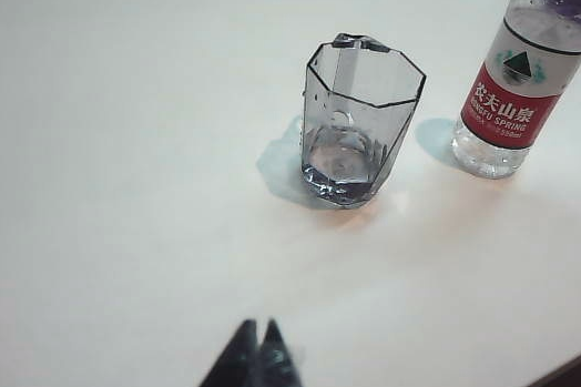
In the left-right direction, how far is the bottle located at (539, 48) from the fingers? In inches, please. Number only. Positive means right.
6.6
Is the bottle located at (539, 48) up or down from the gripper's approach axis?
down
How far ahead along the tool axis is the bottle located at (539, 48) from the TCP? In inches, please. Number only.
10.8
